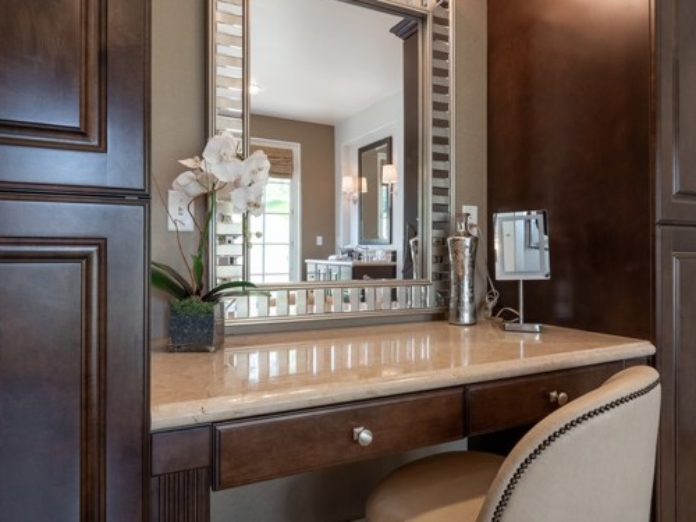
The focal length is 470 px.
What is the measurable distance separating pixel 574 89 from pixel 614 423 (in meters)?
1.16

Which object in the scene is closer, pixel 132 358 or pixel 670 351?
pixel 132 358

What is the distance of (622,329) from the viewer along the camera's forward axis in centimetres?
144

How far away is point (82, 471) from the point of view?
69 cm

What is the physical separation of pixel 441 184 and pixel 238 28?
2.93 feet

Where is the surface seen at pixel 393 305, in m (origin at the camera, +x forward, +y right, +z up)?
(1.71, 0.16, -0.16)

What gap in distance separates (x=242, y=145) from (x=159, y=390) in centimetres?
82

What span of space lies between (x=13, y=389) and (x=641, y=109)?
5.32 ft

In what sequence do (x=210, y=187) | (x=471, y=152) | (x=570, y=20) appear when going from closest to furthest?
(x=210, y=187) → (x=570, y=20) → (x=471, y=152)

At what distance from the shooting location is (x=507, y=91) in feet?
6.01

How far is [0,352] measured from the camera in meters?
0.64

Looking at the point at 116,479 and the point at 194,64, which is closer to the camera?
the point at 116,479

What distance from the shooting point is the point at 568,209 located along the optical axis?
159cm

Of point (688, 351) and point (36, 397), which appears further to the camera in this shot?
point (688, 351)

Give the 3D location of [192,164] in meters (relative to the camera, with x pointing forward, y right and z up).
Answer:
(1.23, -0.41, 0.25)

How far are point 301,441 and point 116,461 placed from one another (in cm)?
33

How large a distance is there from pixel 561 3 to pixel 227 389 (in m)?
1.63

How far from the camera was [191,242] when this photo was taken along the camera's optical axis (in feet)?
4.58

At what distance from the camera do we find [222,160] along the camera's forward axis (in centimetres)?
118

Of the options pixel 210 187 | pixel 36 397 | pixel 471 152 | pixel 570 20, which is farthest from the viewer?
pixel 471 152

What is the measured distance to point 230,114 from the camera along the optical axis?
55.8 inches

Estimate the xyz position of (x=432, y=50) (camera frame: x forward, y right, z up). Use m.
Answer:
(1.78, 0.31, 0.79)

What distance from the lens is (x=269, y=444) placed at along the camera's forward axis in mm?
868
